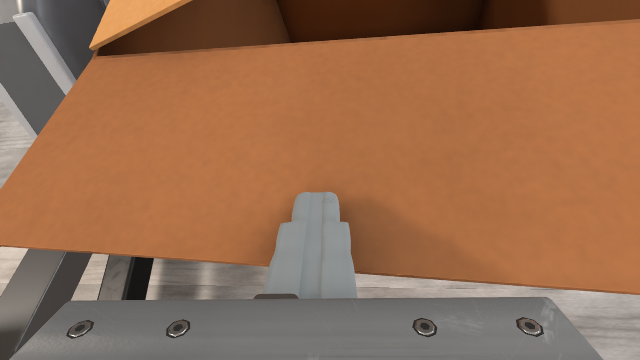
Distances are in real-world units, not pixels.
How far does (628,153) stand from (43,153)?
353 mm

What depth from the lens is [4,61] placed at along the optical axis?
44.6 cm

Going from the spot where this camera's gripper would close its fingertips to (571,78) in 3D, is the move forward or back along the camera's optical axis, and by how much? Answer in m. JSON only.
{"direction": "forward", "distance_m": 0.026}

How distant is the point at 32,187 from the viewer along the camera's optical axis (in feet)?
0.71

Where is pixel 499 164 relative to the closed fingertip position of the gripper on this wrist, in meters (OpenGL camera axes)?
(0.093, 0.023, -0.006)

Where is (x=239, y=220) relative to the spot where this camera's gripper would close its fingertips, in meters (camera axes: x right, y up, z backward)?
(-0.042, -0.007, -0.014)

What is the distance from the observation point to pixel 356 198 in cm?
17.2

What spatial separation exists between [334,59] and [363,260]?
14.6 centimetres

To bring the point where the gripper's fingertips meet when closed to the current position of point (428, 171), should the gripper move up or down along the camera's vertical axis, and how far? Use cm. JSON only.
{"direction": "up", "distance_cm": 1.9}

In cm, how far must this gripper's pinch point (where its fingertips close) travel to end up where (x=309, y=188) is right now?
2.0

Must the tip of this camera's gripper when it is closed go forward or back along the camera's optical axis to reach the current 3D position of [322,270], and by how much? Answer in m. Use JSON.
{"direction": "back", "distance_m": 0.060}

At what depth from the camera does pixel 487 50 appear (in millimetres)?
212

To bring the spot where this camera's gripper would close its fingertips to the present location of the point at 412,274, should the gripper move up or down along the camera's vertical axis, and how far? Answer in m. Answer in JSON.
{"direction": "down", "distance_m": 0.028}

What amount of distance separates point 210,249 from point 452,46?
19.8 centimetres

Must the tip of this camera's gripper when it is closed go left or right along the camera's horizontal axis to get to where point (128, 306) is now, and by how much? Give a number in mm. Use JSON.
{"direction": "left", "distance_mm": 42}

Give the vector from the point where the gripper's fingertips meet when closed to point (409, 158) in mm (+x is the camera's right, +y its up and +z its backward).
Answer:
(50, 27, -17)

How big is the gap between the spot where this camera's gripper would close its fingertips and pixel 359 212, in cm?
2.2

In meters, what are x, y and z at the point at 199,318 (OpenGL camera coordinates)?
(-0.026, -0.030, -0.070)

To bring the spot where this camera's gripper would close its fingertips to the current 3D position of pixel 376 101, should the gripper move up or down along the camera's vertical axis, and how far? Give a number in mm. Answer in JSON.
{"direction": "up", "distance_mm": 64}

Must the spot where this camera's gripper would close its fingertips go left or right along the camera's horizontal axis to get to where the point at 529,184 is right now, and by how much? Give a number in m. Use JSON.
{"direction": "right", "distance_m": 0.104}
